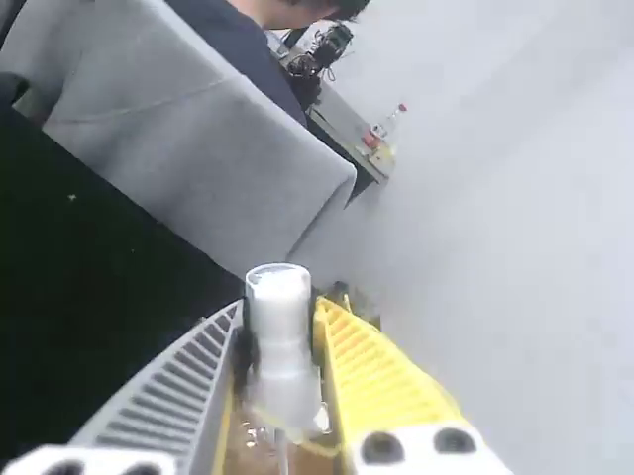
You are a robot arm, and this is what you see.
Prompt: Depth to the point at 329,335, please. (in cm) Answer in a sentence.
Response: The camera sees the point at 329,335 at a depth of 11.3 centimetres.

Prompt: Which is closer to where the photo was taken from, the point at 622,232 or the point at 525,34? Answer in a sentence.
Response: Between the point at 622,232 and the point at 525,34, the lens is nearest to the point at 622,232.

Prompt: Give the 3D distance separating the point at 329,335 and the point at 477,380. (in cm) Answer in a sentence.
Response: A string stretched from the point at 329,335 to the point at 477,380 would measure 112.5 centimetres.

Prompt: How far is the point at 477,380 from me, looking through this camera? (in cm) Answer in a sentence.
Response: In camera coordinates, the point at 477,380 has a depth of 110.4 centimetres.

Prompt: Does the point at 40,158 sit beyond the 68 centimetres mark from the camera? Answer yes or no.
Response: no

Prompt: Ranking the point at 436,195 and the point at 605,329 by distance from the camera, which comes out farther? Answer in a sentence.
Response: For the point at 436,195 versus the point at 605,329, the deeper object is the point at 436,195.

